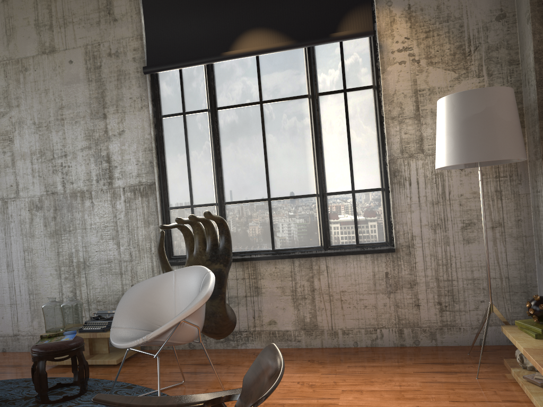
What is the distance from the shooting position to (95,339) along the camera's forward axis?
5.02m

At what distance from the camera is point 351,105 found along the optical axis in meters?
4.79

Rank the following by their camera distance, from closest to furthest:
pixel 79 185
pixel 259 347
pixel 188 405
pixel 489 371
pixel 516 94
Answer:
pixel 188 405 → pixel 489 371 → pixel 516 94 → pixel 259 347 → pixel 79 185

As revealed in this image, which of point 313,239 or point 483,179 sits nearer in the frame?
point 483,179

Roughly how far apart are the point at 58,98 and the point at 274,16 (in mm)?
2683

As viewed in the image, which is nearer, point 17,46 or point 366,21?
point 366,21

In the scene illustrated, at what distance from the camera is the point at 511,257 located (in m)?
4.38

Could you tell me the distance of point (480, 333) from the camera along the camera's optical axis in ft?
14.6

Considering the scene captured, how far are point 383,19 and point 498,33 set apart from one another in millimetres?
1068

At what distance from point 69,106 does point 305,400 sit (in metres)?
4.19

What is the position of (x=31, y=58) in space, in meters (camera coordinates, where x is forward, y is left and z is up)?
(5.55, 2.84, 1.89)

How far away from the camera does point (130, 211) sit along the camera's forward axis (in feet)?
17.4

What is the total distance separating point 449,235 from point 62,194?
14.1 feet

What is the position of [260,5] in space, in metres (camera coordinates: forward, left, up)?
(4.86, 0.11, 2.21)

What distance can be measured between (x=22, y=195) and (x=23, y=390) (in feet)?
7.90

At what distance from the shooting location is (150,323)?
383 cm

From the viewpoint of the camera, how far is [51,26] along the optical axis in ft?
18.0

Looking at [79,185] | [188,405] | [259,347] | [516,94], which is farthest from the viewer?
[79,185]

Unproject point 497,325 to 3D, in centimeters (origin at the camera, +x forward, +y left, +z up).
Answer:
(443, -213, -101)

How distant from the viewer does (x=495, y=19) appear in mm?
4360

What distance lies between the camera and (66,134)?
5.47 metres

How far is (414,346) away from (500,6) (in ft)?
10.9

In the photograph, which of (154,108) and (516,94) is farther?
(154,108)
